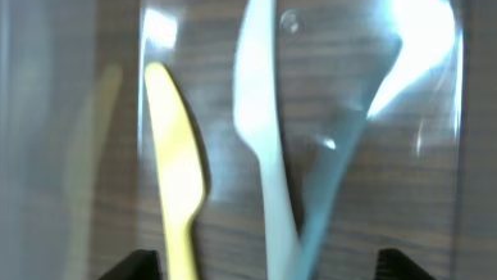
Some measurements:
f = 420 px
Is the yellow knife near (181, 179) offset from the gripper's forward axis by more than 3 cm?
Yep.
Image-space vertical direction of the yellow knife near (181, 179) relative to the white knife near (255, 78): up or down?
Down.
